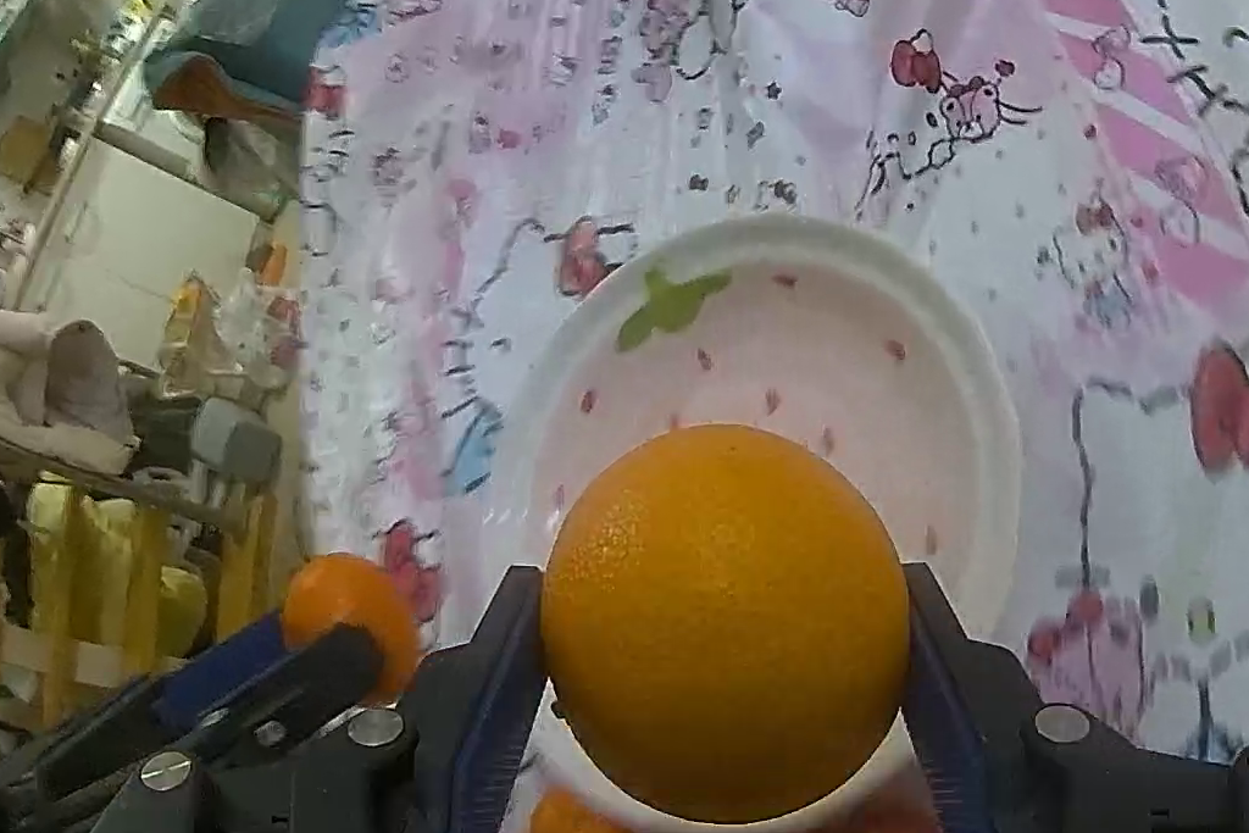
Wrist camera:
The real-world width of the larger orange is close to 2.0 inches.
